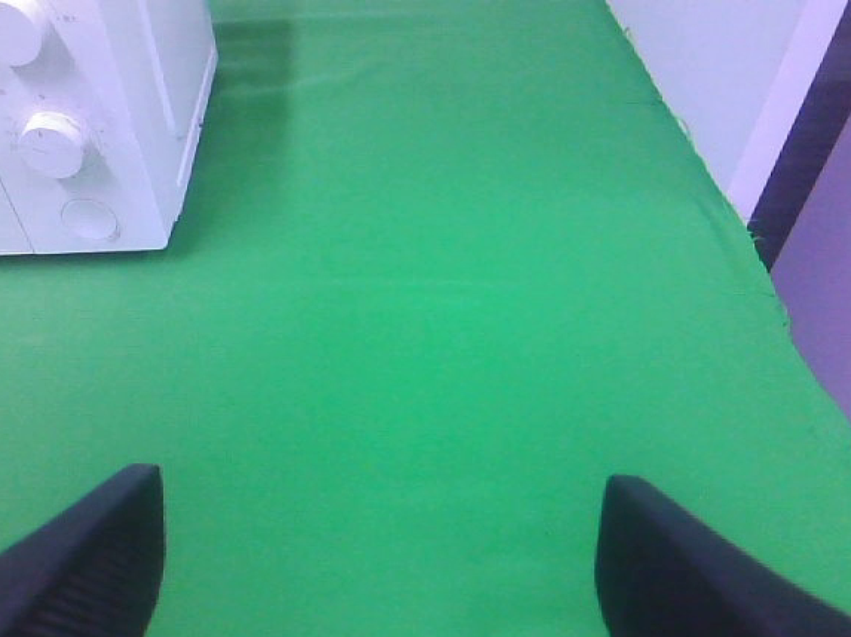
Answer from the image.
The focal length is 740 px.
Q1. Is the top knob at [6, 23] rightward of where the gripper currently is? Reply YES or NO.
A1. NO

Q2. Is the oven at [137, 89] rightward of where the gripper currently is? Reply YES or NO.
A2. NO

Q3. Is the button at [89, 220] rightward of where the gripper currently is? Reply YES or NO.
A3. NO

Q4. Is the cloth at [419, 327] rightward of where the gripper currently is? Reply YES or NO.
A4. YES

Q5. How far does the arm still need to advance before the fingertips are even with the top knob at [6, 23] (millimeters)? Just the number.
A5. 324

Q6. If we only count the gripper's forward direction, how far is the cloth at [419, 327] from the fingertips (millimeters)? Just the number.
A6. 349

